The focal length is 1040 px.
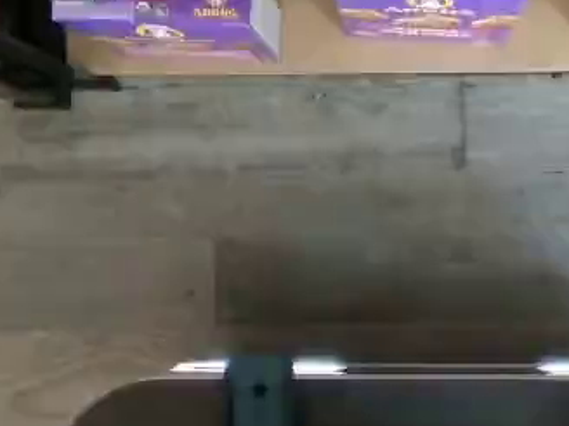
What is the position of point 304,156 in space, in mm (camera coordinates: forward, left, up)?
(1008, -19, 54)

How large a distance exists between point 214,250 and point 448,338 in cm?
24.2

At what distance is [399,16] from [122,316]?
41.3cm

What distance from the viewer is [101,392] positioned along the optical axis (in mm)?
1033

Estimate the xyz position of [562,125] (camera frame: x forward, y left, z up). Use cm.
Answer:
(97.8, -26.5, 8.4)

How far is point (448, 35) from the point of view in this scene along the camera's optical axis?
0.880m

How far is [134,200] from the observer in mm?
1028

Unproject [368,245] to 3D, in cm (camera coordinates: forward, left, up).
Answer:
(100.0, -8.1, -3.1)

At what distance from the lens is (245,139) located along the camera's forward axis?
1015mm

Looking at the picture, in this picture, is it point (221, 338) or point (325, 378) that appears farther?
point (221, 338)

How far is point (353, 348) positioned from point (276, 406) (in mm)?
359

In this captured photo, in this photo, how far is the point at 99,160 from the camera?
1032 millimetres

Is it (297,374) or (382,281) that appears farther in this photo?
(382,281)

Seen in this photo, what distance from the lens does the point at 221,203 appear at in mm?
1018

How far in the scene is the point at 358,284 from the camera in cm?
100.2

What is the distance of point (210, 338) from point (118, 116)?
232mm

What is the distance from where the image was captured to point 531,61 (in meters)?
0.914

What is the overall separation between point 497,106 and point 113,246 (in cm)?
39.4

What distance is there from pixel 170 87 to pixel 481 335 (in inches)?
15.07

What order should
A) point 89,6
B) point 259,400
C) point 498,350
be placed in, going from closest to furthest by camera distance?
point 259,400
point 89,6
point 498,350

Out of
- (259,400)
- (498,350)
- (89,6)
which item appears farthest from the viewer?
(498,350)

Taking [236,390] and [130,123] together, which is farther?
[130,123]

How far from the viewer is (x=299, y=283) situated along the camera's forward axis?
1009 millimetres
